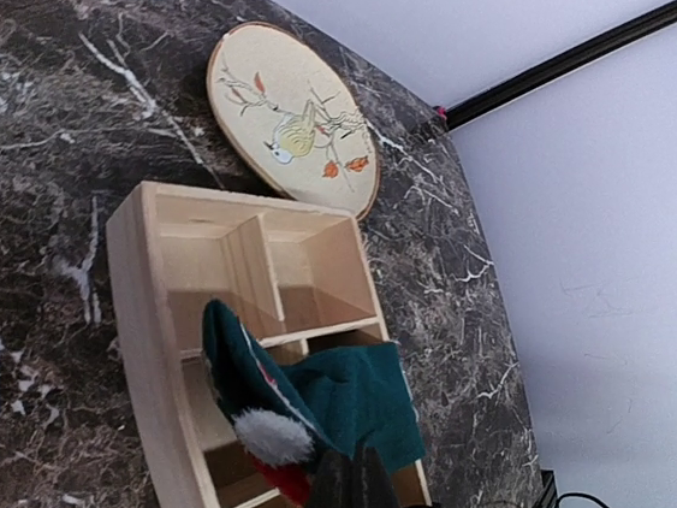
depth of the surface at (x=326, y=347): 10.2 in
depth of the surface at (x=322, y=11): 18.9 in
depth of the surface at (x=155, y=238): 6.6 in
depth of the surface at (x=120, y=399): 7.0 in
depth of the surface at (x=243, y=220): 9.4 in
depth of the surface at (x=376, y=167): 15.8 in
